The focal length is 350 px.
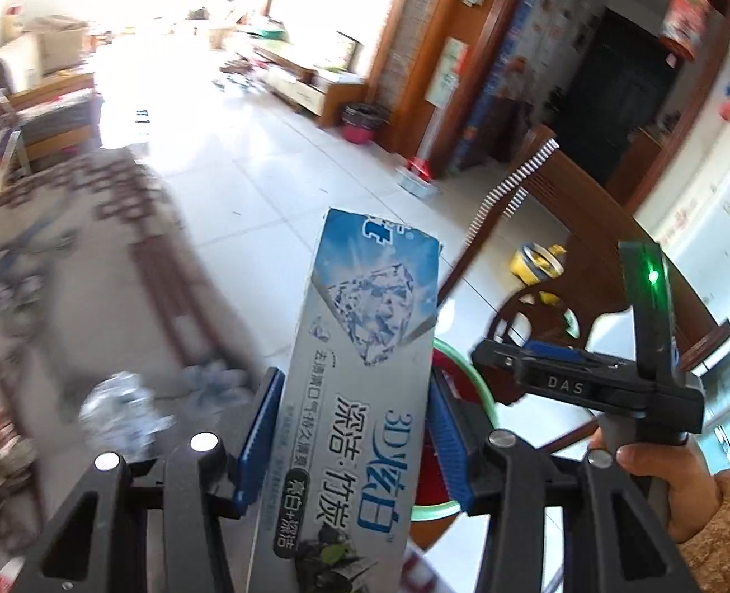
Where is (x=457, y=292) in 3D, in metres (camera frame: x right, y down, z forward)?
(0.434, -0.019, 1.572)

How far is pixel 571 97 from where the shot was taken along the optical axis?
2.644m

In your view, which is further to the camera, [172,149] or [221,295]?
[172,149]

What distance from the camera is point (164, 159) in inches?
64.77

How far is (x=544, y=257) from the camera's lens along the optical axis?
1.734 metres

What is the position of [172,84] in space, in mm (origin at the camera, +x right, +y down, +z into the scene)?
(-1782, -1970, 2383)

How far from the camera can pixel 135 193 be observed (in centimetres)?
38.2

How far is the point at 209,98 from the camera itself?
2291 mm

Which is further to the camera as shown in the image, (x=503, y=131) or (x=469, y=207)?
(x=503, y=131)

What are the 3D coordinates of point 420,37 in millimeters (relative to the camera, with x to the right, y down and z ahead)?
(369, -1649, 1728)

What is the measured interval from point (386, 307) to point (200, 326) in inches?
9.70

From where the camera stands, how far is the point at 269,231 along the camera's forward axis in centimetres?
148.3

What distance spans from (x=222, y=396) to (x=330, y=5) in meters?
3.184

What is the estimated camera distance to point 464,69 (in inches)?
63.96

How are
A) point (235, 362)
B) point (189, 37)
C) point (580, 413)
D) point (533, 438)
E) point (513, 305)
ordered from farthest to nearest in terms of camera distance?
1. point (189, 37)
2. point (580, 413)
3. point (533, 438)
4. point (513, 305)
5. point (235, 362)

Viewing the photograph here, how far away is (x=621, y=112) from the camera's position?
2332mm

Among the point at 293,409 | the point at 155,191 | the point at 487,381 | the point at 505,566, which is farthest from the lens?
the point at 487,381

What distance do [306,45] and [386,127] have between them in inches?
53.34

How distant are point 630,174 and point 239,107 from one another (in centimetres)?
302.7

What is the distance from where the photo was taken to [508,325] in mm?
531

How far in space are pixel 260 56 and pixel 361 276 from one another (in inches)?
134.57

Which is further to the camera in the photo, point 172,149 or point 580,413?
point 172,149

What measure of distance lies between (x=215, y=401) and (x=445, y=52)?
2.247 meters
